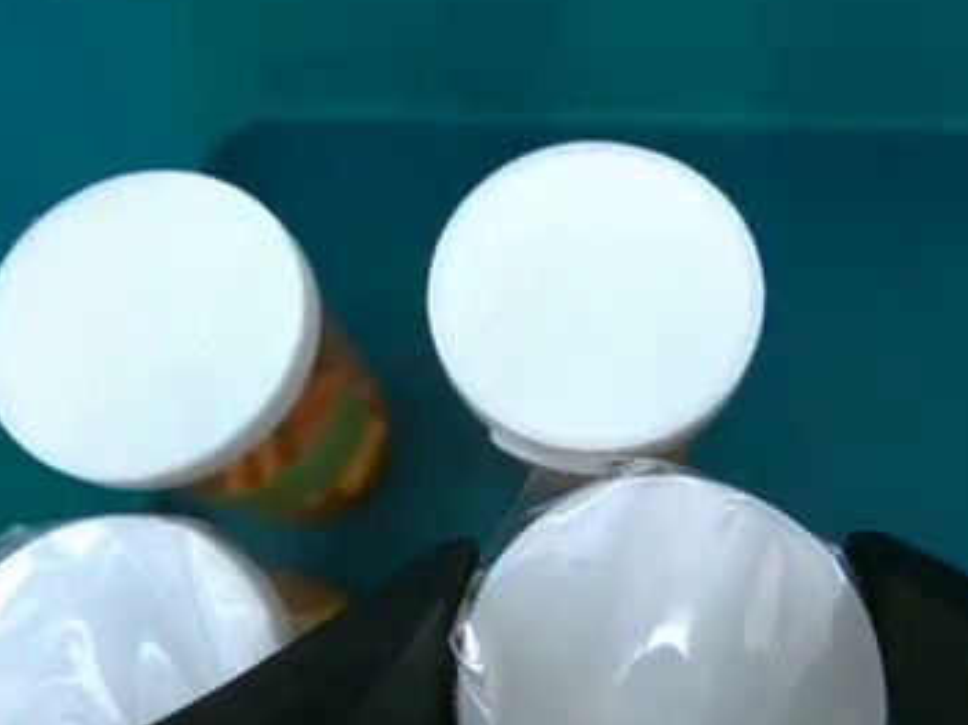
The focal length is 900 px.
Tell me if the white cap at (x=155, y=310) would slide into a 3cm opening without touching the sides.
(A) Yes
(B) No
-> B
